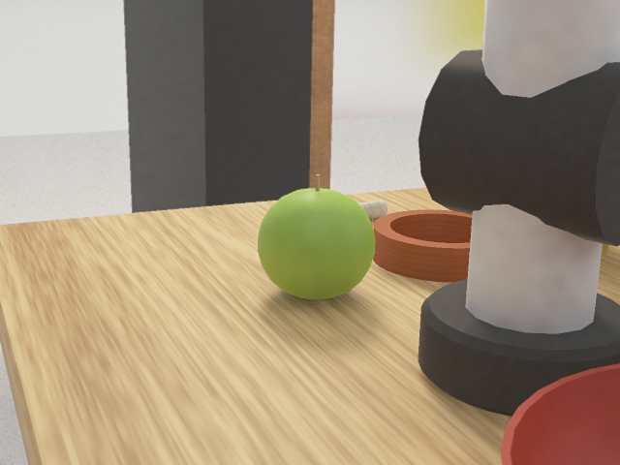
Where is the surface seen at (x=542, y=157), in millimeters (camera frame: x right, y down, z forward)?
(99, -32, 372)

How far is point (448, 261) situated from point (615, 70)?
0.227 metres

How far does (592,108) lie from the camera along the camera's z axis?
0.361 m

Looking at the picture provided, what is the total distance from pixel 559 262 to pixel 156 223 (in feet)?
1.276

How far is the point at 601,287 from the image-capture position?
0.576 metres

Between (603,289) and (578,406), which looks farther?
(603,289)

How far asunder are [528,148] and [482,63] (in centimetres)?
5.5

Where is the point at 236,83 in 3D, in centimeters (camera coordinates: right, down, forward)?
(-12.3, -25.1, 146.3)

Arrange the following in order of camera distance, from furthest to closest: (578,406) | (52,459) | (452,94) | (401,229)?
(401,229)
(452,94)
(52,459)
(578,406)

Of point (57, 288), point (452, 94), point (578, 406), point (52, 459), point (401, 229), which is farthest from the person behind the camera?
point (401, 229)

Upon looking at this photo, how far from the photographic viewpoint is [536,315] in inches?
15.99

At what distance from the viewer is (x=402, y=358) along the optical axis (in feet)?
1.514

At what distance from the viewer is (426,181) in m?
0.422

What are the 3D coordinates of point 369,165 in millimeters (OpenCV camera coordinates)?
(282, -319, 4109)

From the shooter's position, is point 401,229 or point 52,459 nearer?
point 52,459

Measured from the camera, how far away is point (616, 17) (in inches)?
14.70

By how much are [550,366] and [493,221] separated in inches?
2.81

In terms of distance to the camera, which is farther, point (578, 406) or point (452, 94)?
point (452, 94)

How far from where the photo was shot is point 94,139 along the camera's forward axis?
4.594 meters

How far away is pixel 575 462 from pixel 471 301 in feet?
0.417

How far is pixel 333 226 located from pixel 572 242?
0.155 metres

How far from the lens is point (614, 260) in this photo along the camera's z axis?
2.079 ft

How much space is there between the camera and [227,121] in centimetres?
147.4
